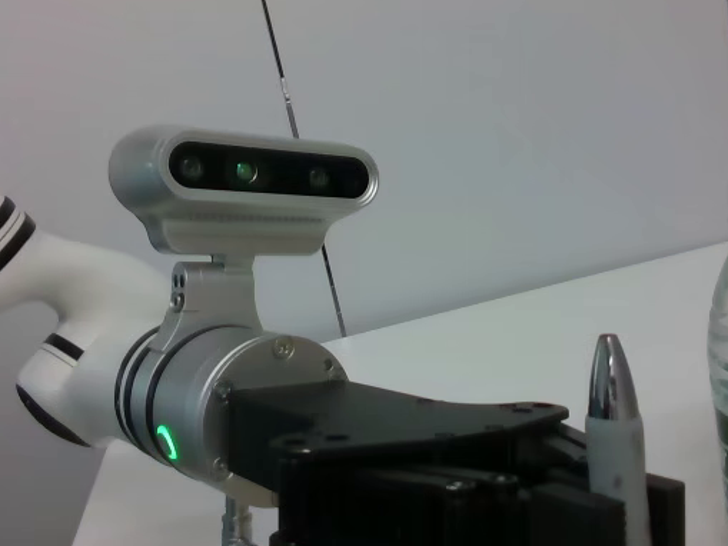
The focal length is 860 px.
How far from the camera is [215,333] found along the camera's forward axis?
305 millimetres

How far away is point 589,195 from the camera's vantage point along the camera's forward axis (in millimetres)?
785

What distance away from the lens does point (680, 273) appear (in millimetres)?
749

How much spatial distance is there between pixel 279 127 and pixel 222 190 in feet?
1.534

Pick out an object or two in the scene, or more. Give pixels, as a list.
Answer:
- pen (615,452)

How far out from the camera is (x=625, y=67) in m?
0.755

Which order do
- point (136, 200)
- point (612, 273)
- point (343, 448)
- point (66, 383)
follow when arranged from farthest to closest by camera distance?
point (612, 273), point (66, 383), point (136, 200), point (343, 448)

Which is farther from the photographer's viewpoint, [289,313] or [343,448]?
[289,313]

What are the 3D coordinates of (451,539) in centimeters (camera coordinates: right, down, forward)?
(1.9, 5.9, 19.1)

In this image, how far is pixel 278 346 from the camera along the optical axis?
29.5 centimetres

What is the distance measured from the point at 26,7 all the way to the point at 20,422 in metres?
0.353

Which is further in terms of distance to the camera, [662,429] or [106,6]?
[106,6]

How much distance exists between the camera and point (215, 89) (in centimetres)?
73.2

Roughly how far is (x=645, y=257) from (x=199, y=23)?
17.74 inches

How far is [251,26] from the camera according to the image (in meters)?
0.720

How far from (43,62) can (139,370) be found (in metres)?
0.485

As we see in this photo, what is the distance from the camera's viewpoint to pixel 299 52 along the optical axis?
72.9 cm

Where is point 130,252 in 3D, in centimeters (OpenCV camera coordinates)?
(-20.0, -1.8, 76.2)
